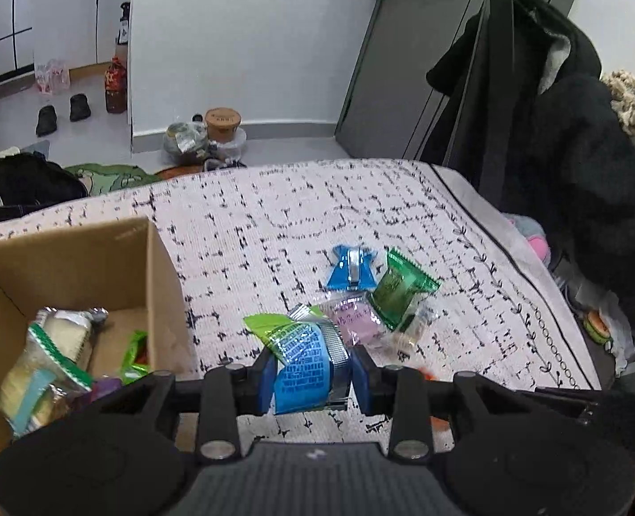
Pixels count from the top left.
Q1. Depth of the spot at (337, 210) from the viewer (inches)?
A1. 14.4 inches.

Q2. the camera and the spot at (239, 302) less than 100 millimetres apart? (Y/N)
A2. N.

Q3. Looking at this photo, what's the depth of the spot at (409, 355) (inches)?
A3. 10.2 inches.

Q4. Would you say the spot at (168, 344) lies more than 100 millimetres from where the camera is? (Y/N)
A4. Y.

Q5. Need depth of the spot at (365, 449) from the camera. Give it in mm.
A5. 58 millimetres.

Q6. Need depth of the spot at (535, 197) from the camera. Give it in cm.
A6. 38.6 centimetres.

